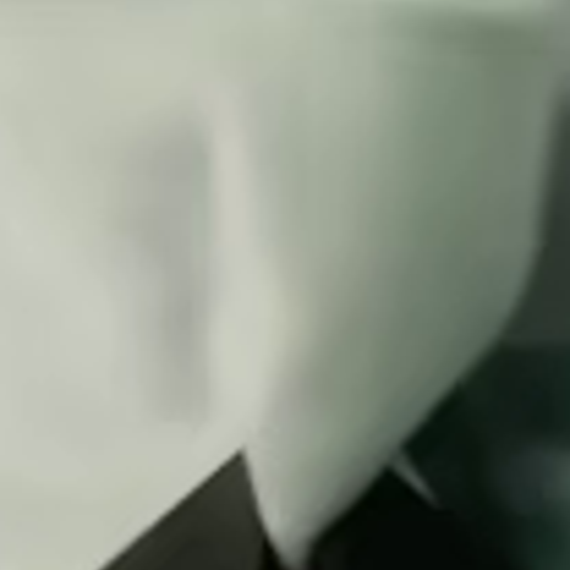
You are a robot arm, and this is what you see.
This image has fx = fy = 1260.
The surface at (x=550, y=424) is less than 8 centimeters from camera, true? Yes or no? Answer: no
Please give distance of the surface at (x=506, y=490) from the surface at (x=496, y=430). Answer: ~0.9 centimeters
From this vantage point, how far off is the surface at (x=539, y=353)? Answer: ~16.5 centimeters
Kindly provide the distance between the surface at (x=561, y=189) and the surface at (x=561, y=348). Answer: ~2.2 centimeters
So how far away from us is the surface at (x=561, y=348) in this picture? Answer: ~16.2 centimeters
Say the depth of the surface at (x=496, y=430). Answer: ~17.5 centimeters
